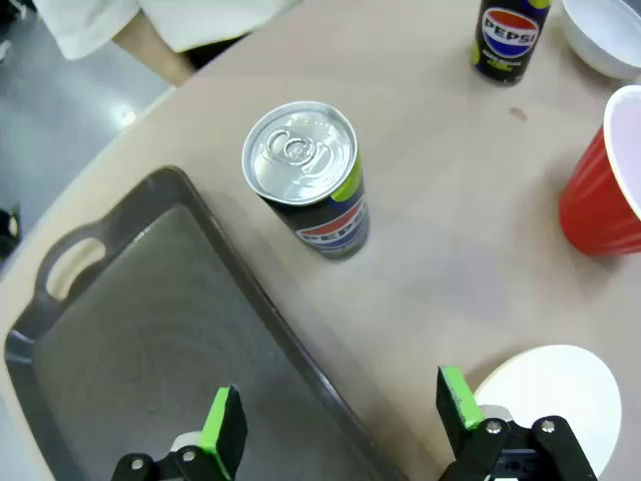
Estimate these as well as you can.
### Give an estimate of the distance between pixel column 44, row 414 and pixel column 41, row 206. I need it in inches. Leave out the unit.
59.4

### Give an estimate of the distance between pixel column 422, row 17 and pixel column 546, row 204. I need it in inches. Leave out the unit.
8.1

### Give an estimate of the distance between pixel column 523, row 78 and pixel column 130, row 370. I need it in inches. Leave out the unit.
16.2

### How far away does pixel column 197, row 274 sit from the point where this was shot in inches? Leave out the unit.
10.4

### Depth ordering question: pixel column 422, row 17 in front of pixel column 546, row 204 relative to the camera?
No.

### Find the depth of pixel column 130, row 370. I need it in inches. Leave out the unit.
10.1

